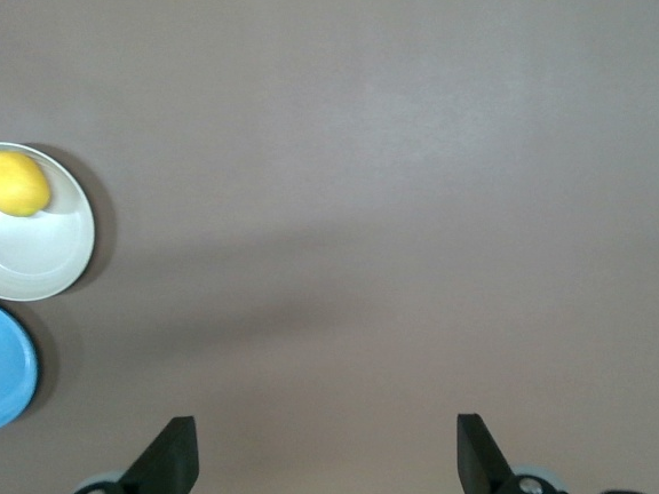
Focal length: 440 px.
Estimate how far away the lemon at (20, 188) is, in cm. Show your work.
Actual span ≈ 7.4 cm
Opposite edges: (20, 152), (20, 216)
Span in the image = 216 - 152 = 64 px
Depth = focal length · actual span / span in the image = 440 · 7.4 / 64 = 50.9 cm
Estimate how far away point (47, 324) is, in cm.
59.2
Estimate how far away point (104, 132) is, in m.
0.55
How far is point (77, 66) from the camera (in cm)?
53.4
